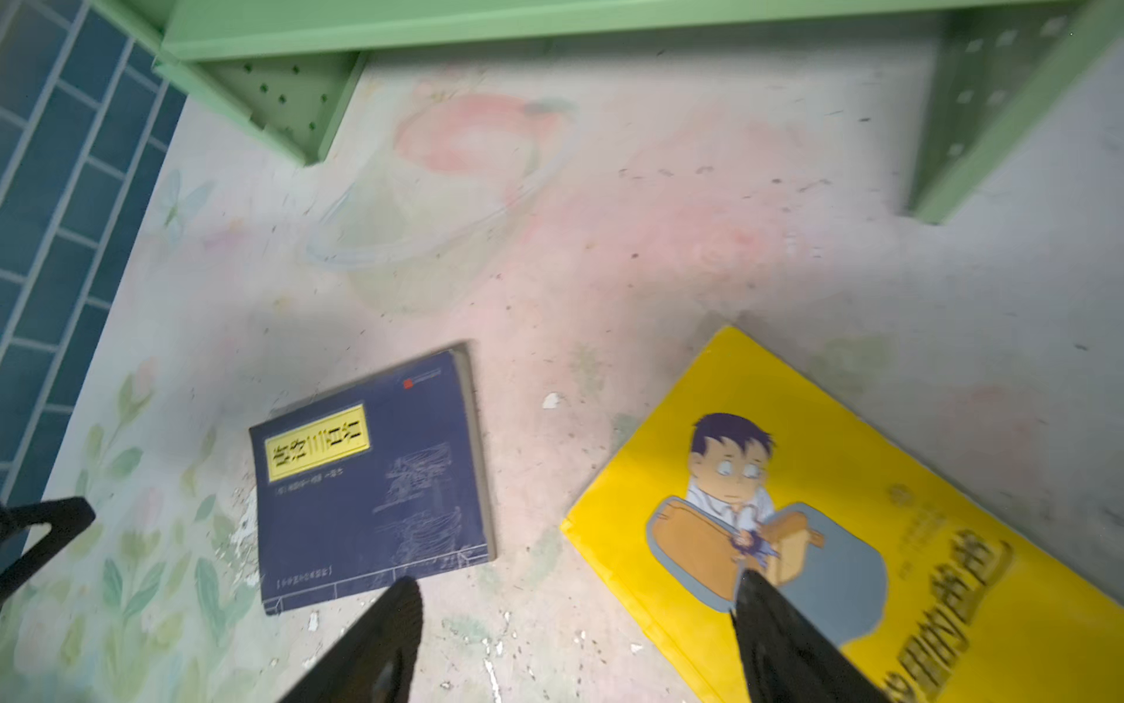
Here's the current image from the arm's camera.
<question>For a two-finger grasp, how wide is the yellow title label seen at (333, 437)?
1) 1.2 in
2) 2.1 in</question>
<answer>1) 1.2 in</answer>
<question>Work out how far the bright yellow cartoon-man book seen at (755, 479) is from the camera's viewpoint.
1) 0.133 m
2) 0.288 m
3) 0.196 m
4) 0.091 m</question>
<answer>3) 0.196 m</answer>
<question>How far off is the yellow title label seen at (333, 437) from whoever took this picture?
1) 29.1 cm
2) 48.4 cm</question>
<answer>1) 29.1 cm</answer>
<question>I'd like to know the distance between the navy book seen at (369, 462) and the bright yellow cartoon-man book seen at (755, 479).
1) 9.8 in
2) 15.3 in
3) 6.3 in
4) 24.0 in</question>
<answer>1) 9.8 in</answer>
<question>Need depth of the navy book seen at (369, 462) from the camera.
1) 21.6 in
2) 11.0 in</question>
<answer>2) 11.0 in</answer>
